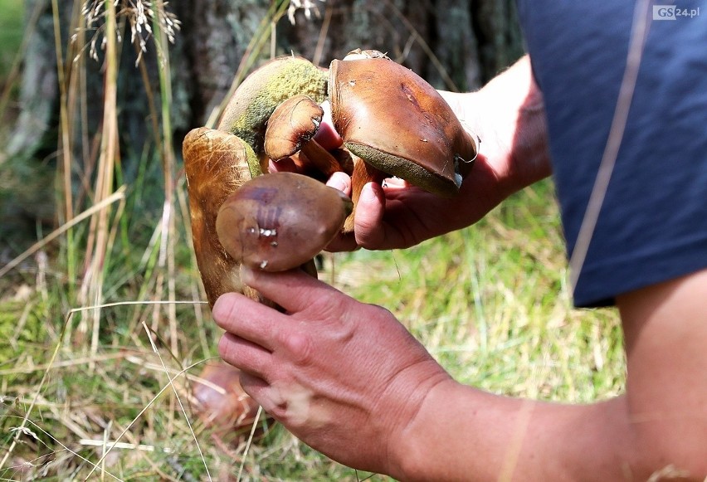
Looking at this picture, how long is the brown mushroom cap at x=207, y=197? 7.7cm
Find the true width of the mushroom at x=397, y=125. 7.4cm
In this picture, how far from the camera is the brown mushroom cap at x=207, y=197? 46.5cm
